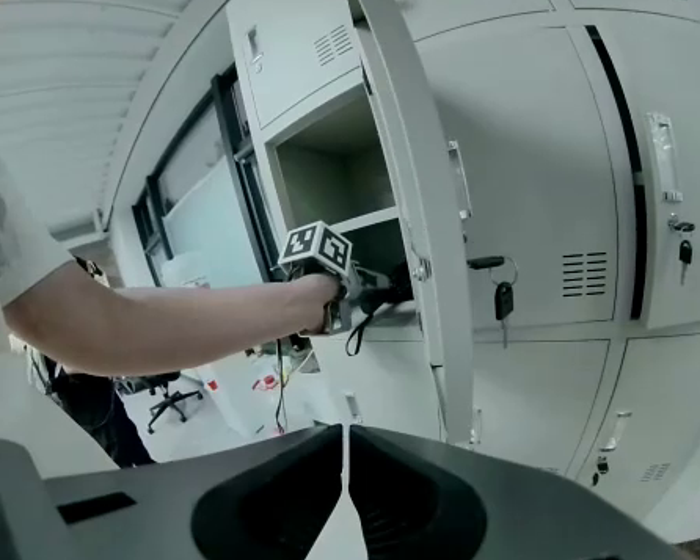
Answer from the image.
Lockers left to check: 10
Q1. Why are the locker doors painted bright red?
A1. They aren't red; they're pale grey.

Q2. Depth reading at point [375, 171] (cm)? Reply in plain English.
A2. It's roughly 78.2 cm from the lens.

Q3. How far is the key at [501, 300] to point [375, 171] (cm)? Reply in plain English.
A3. Roughly 73.5 cm in a straight line.

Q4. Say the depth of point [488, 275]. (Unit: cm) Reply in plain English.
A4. Approximately 32.0 cm.

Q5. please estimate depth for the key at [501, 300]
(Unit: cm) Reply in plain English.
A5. 15.4 cm from the camera.

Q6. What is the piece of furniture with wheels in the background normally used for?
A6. Sitting on.

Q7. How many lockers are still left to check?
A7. There are 10 lockers left to check.

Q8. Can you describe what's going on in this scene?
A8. A person's arm reaches toward an open compartment in a bank of pale metal lockers, holding a device topped with a black-and-white patterned cube. Several locker doors have handles and keys hanging from them. In the background there are dark-framed windows, an office chair and another person in dark trousers.

